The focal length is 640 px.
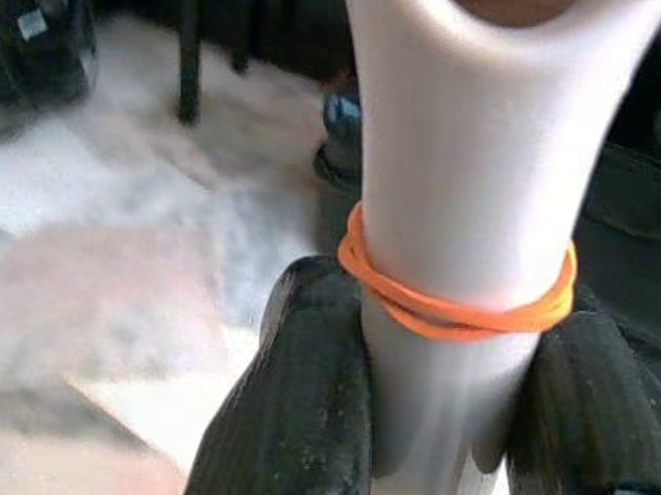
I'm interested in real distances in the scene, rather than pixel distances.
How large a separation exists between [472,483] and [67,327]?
3.129ft

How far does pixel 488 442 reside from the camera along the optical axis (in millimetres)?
82

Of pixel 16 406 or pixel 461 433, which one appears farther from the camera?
pixel 16 406

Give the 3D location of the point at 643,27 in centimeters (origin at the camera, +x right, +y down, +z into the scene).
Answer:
(3.8, -2.7, 7.4)

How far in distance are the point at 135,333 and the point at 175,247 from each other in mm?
177

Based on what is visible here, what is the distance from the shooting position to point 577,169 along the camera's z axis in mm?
60

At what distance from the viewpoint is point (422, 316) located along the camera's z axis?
0.063 m

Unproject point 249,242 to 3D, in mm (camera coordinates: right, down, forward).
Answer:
(-138, -9, 1123)

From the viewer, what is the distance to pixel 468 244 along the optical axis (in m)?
0.059

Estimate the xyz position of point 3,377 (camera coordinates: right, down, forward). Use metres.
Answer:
(-0.436, 0.174, 0.895)

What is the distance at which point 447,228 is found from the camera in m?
0.059

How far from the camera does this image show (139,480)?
0.832 m

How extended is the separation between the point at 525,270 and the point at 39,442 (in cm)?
90.8

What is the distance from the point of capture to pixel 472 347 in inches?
2.57

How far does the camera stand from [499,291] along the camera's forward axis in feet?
0.204

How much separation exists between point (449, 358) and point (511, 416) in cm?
2.2

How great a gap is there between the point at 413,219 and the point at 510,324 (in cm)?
1.5

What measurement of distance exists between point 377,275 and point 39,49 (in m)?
1.239

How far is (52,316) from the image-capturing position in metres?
0.960

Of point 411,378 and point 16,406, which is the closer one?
point 411,378

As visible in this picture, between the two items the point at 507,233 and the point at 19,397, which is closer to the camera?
the point at 507,233
